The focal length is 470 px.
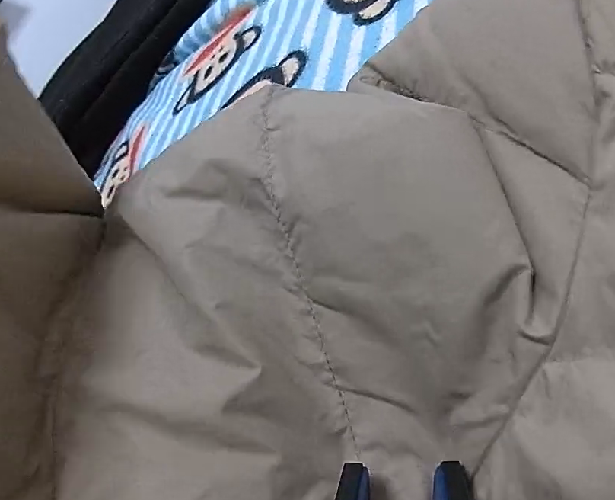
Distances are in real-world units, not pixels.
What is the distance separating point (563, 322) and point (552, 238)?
0.018m

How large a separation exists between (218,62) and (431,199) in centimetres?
22.9

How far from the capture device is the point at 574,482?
7.0cm

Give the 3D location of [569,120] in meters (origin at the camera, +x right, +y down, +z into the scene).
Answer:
(0.059, -0.034, 0.096)

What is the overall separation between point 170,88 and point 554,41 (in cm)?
28.6

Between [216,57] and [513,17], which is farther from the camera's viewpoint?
[216,57]

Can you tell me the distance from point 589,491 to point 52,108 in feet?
1.712

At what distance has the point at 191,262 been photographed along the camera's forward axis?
0.143 metres

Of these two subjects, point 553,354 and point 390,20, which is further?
point 390,20

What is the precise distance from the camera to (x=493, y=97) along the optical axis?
4.42 inches

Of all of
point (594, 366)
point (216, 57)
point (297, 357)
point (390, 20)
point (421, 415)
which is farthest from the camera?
point (216, 57)

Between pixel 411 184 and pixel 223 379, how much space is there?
0.072 meters

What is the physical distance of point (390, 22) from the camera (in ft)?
0.626

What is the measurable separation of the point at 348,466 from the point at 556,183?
0.082m

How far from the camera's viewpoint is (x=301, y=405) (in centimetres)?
11.4

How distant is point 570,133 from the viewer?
0.095 metres

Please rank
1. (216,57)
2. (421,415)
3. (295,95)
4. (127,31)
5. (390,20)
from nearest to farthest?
(421,415), (295,95), (390,20), (216,57), (127,31)

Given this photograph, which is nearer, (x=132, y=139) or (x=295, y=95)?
(x=295, y=95)

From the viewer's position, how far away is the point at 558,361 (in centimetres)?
8.4

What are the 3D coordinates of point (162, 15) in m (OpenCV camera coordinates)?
(-0.125, -0.198, 0.342)

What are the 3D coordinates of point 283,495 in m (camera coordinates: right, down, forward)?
(-0.008, 0.061, 0.106)

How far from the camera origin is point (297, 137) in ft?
0.449

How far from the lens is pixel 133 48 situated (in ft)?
1.150
